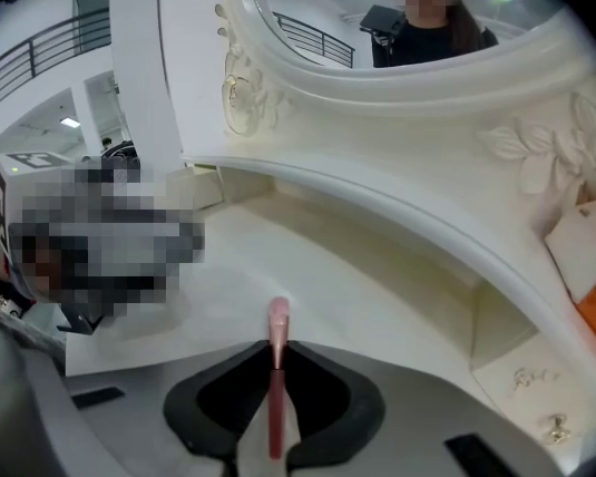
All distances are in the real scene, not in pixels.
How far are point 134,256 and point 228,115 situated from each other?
0.397 meters

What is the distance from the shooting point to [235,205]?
289 mm

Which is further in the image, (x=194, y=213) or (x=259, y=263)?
(x=194, y=213)

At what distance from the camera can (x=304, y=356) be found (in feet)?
0.252

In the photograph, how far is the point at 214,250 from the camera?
0.634 feet

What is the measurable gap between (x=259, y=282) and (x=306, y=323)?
61mm

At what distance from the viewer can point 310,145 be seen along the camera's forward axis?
23.8cm

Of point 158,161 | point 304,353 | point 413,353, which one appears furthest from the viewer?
point 158,161

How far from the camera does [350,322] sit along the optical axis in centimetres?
12.5

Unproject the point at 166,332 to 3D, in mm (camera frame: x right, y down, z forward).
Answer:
(-115, 81, 109)

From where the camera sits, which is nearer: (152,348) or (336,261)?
(152,348)

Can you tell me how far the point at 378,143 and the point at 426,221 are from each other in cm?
14.2

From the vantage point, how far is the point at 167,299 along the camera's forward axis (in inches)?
5.31

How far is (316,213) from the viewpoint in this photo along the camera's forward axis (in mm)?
259

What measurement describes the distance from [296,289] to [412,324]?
10.7 centimetres

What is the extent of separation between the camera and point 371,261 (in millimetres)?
177

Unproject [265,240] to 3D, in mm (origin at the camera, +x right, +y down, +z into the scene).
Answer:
(-41, 2, 210)

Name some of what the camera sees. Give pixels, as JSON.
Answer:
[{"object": "brush", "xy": [277, 385]}]
